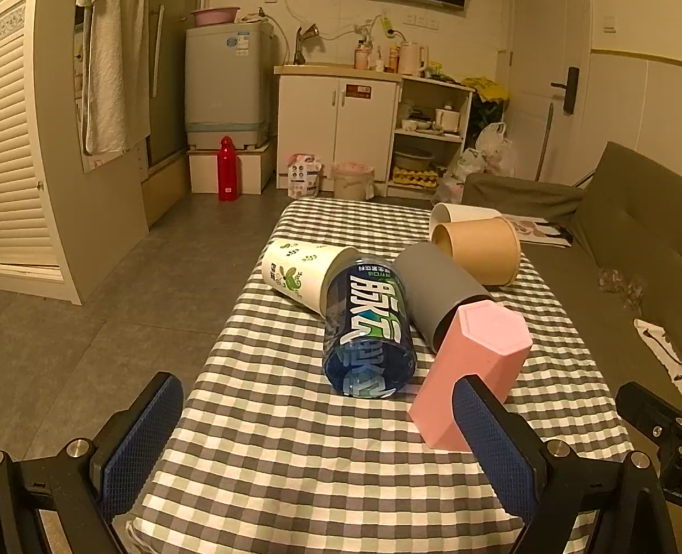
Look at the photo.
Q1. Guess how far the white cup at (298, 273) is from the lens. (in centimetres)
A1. ~30.2 centimetres

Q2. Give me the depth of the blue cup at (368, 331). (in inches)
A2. ~8.5 inches

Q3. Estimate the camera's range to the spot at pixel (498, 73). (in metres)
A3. ~1.975 metres

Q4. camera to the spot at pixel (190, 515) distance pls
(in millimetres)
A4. ~150 millimetres

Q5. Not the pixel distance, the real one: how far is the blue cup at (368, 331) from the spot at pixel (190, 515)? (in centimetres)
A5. ~16.2 centimetres

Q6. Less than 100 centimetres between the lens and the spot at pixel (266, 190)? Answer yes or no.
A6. no

